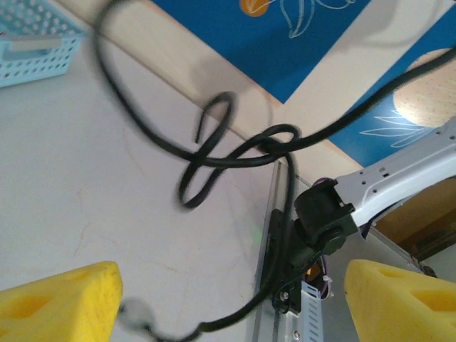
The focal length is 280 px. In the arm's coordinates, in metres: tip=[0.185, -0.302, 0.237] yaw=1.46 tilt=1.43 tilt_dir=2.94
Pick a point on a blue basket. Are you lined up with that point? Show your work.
Blue basket: pixel (32, 44)
Spot straight below the gripper: below the picture
Offset right in the picture ≈ -0.218 m
Offset up in the picture ≈ 0.323 m
Picture right, in the arm's axes = (cos(yaw), sin(yaw)) = (cos(1.46), sin(1.46)) = (0.111, 0.994)
Picture up, in the arm's axes = (-sin(yaw), cos(yaw)) = (-0.994, 0.111)
Move = offset right × picture right + offset up × picture up = -0.218 × (0.111, 0.994) + 0.323 × (-0.994, 0.111) = (-0.345, -0.181) m
Target = tip + move = (0.185, -0.302) + (-0.345, -0.181) = (-0.160, -0.483) m
Distance to move = √((-0.345)² + (-0.181)²) = 0.390 m
Lined up (within 0.02 m)? 0.390 ≥ 0.02, so no
